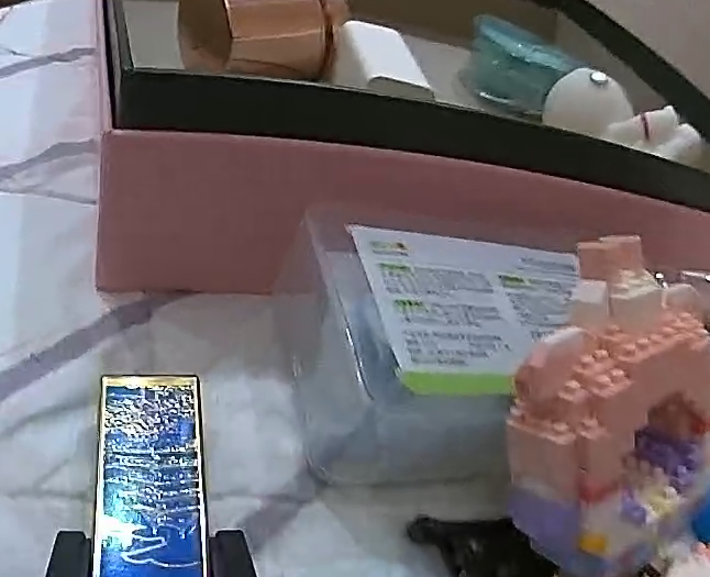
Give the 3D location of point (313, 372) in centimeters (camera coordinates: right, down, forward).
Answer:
(-0.9, 1.8, 14.8)

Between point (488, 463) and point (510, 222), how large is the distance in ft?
0.221

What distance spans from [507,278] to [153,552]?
0.343 feet

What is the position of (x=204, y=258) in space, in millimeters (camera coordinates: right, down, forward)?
(-37, -7, 163)

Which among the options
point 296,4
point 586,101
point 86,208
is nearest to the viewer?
point 86,208

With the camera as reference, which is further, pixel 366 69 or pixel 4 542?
pixel 366 69

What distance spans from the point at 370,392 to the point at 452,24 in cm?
32.5

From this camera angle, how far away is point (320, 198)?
6.33 inches

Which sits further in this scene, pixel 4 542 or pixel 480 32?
pixel 480 32

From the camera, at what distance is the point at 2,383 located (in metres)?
0.128

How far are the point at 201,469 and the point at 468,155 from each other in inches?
3.96

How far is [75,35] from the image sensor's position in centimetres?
26.8

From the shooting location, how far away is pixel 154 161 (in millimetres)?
142

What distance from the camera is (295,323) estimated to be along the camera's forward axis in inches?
6.24

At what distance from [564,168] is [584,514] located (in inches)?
3.93

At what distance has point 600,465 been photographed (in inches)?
4.39

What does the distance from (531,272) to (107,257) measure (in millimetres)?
106

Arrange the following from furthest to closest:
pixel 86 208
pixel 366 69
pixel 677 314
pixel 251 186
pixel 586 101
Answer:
pixel 586 101, pixel 366 69, pixel 86 208, pixel 251 186, pixel 677 314

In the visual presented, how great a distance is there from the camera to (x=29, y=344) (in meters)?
0.139

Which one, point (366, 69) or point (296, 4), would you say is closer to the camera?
point (366, 69)

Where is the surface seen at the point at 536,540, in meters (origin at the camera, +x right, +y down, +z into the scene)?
(0.038, 0.046, 0.122)

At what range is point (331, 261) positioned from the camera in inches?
5.73

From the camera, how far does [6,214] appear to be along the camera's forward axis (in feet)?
0.553
